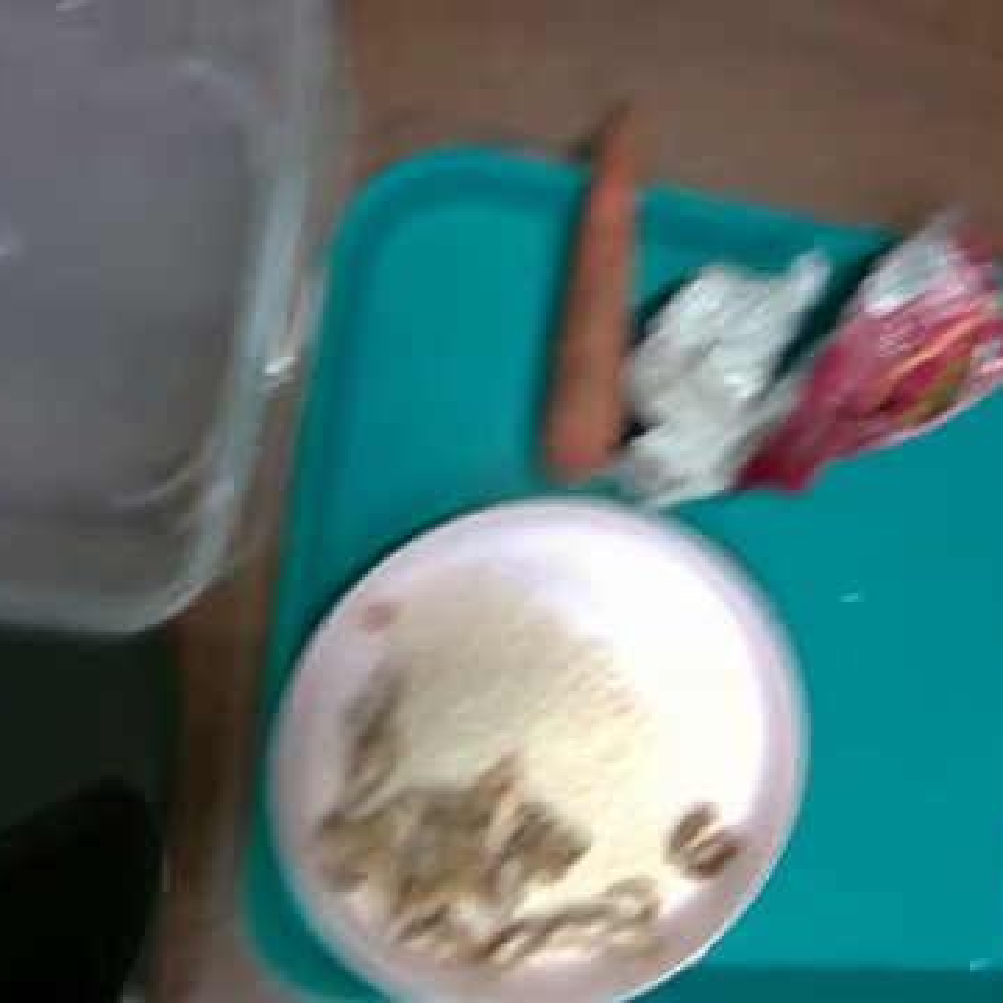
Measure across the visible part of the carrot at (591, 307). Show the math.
True span ≈ 13.4 cm
Edges: (579, 476), (606, 112)
Apparent span = √((606 - 579)² + (476 - 112)²) = 365 px
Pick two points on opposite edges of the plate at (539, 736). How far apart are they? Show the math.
True span ≈ 18.8 cm
Edges: (271, 749), (803, 749)
Apparent span = 803 - 271 = 532 px
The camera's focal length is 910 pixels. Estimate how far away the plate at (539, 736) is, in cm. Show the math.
Depth = focal length × true span / apparent span = 910 × 18.8 / 532 = 32.2 cm
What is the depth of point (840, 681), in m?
0.359
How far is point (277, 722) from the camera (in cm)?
30.4
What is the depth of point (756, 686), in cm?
33.9
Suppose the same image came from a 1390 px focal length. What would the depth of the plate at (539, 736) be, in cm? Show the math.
Depth = focal length × true span / apparent span = 1390 × 18.8 / 532 = 49.1 cm
